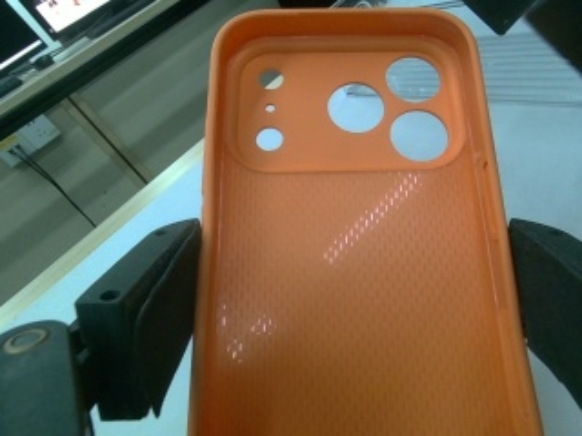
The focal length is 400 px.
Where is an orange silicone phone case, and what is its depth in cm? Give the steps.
Pixel: (359, 340)
Endpoints: (202, 222), (504, 222)
Span in the image = 504 − 202 = 302 px
Physical span ≈ 6.8 cm
Depth = focal length × physical span / span in the image = 400 × 6.8 / 302 = 9.0 cm
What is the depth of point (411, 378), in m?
0.085
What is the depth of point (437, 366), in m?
0.086
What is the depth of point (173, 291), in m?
0.076
